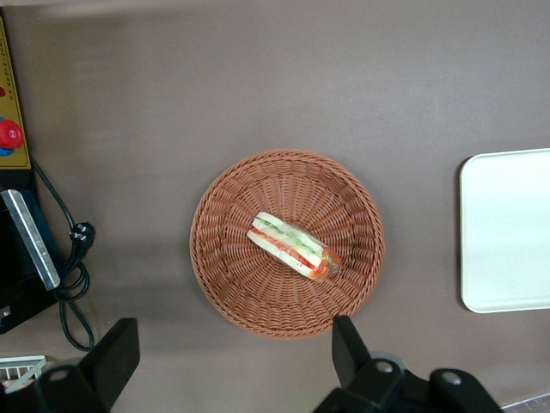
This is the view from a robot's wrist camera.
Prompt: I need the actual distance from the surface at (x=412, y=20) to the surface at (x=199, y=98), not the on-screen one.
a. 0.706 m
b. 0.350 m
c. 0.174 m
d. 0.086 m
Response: b

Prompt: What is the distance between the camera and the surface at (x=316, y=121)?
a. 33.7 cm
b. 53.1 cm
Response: b

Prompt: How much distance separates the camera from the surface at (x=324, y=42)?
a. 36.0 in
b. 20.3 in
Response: b

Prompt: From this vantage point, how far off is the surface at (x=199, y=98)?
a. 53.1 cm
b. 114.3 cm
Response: a

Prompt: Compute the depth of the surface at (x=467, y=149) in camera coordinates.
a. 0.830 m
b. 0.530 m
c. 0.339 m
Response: b

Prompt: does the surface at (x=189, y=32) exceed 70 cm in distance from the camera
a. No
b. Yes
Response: a

